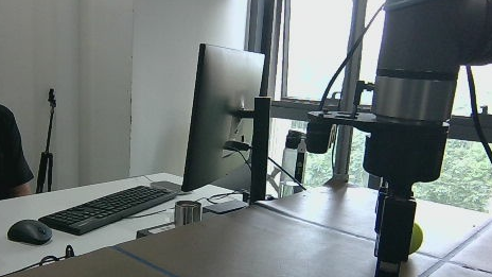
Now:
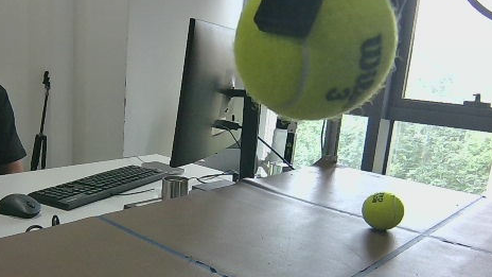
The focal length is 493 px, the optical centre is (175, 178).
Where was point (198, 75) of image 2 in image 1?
[208, 99]
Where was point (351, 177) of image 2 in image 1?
[363, 197]
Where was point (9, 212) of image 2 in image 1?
[19, 239]
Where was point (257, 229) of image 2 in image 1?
[274, 257]
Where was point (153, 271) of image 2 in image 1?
out of view
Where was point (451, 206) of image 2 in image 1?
[468, 227]
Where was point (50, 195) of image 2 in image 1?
[60, 220]
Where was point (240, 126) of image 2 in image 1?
[249, 147]
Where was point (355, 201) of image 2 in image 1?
[370, 223]
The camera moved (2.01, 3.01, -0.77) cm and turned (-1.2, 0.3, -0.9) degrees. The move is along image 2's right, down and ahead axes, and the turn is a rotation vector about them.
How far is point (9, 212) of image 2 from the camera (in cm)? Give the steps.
Match in image 1: (19, 239)
Lens distortion: small
Corrected for the turn = (19, 239) rotated by (1.2, -0.3, 0.9) degrees = (16, 226)
Shift in y = 226 - 212 = 14 px
Pixels from centre = 226 - 178 = 48 px
Depth = (focal length * move down - pixels from centre * move ahead) / shift = (493 * 3.01 - 48 * (-0.77)) / 14 = (1483.93 - (-36.96)) / 14 = 1520.89 / 14 = 108.6 cm
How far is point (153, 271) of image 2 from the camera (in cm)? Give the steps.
Match in image 1: out of view, so can't triangulate
Depth ≈ 64.6 cm
